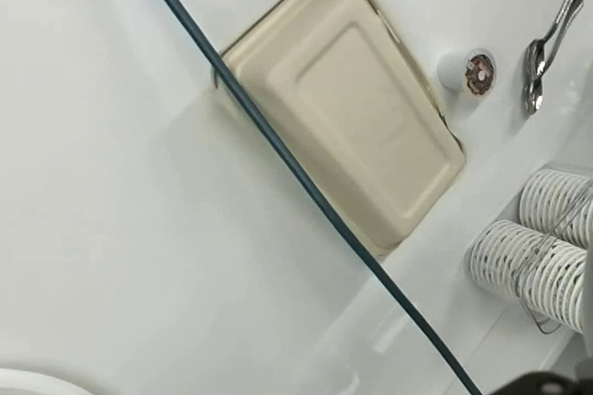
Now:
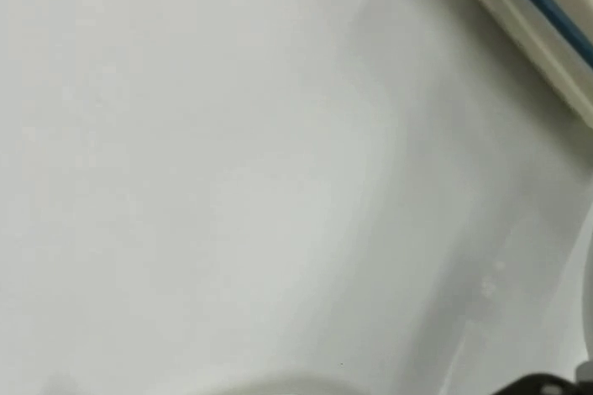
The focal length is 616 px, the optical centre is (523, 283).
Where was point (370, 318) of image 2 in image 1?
[134, 321]
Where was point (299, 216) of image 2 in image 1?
[86, 240]
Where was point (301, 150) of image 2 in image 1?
[97, 198]
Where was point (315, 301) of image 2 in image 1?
[88, 299]
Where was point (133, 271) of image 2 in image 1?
out of view
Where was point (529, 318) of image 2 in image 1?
[288, 349]
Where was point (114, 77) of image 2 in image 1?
out of view
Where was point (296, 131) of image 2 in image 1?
[96, 186]
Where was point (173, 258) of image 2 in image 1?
out of view
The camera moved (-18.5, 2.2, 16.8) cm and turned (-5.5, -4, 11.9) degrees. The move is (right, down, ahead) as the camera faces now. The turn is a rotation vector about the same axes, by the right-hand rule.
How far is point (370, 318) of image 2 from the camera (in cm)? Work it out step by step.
In image 1: (134, 321)
Lens distortion: small
Without the rotation = (134, 321) rotated by (5.5, 4, -11.9) degrees = (203, 333)
Disparity in x = 203 - 370 = -167 px
Pixels from centre = 203 - 523 = -320 px
Depth = (focal length * move right - pixels from centre * move ahead) / disparity = (616 * (-18.5) - (-320) * 16.8) / (-167) = (-11396 - (-5376)) / (-167) = -6020 / (-167) = 36.0 cm
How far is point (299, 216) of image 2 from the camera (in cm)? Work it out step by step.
In image 1: (86, 240)
Lens distortion: small
Without the rotation = (86, 240) rotated by (5.5, 4, -11.9) degrees = (140, 267)
Disparity in x = 140 - 299 = -159 px
Pixels from centre = 140 - 523 = -383 px
Depth = (focal length * move right - pixels from centre * move ahead) / disparity = (616 * (-18.5) - (-383) * 16.8) / (-159) = (-11396 - (-6434.4)) / (-159) = -4961.6 / (-159) = 31.2 cm
